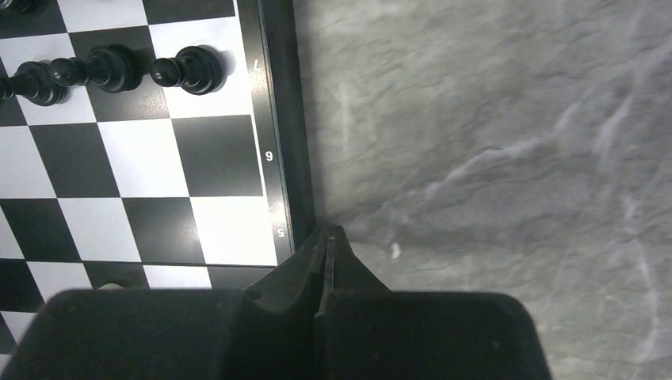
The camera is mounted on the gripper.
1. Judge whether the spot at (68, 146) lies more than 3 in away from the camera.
yes
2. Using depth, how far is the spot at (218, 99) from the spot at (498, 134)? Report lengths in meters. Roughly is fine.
0.10
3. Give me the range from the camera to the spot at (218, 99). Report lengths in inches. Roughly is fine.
5
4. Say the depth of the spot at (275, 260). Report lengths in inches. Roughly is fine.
6
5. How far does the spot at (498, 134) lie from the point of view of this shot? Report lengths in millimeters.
128
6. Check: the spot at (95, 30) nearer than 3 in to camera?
no
